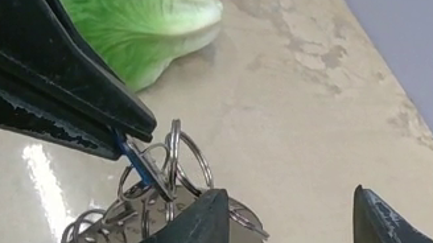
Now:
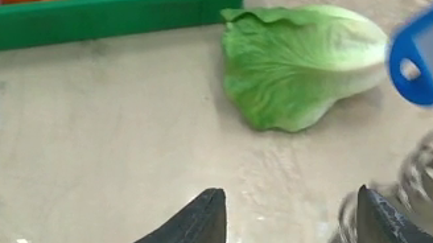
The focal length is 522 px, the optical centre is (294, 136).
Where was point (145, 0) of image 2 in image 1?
out of view
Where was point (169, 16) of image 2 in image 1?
out of view
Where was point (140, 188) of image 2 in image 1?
out of view
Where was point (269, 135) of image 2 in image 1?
hidden
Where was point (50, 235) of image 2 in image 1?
out of view
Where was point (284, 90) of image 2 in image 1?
[122, 54]
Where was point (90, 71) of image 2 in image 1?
out of view
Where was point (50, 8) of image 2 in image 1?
out of view
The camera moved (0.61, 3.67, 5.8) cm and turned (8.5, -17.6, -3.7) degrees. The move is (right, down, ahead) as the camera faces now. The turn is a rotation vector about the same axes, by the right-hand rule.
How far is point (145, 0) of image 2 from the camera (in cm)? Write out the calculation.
Same point in image 1: out of view, so can't triangulate
Depth by eye ≈ 53.2 cm
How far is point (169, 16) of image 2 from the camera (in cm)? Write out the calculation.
Same point in image 1: out of view, so can't triangulate
Depth by eye ≈ 56.9 cm
